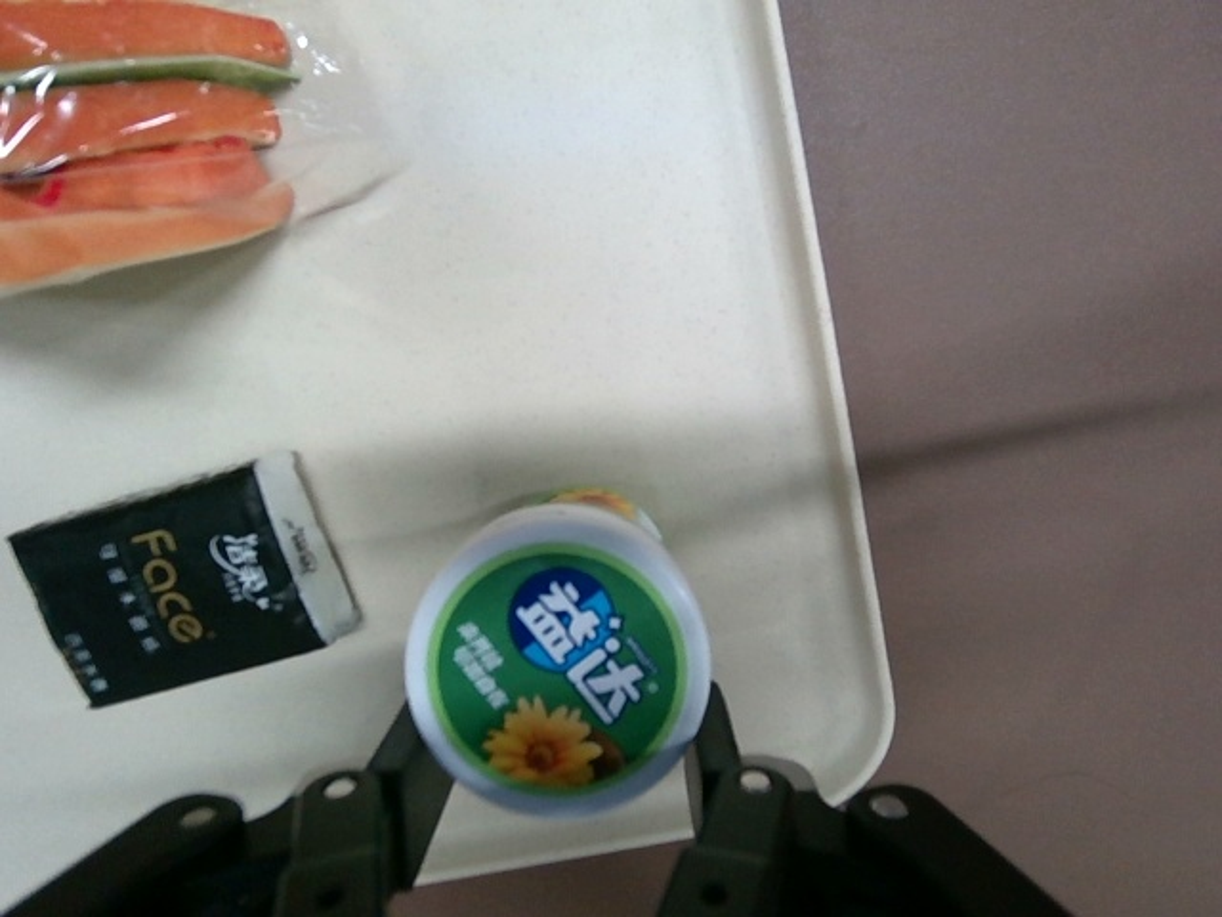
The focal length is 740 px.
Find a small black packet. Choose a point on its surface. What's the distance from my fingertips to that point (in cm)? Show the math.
Where the fingertips would meet: pixel (573, 712), depth ~ 15.5 cm
Small black packet: pixel (197, 581), depth ~ 19.1 cm
Ahead = object depth - fingertip depth = 19.1 - 15.5 = 3.6 cm
Right of the fingertips ~ -10.1 cm
Down from the fingertips ~ -2.1 cm
Total distance = sqrt(ahead**2 + right**2 + down**2) = sqrt(3.6**2 + (-10.1)**2 + (-2.1)**2) = 10.9 cm
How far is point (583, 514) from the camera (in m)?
0.132
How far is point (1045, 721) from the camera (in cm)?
22.7
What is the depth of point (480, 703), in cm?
12.9
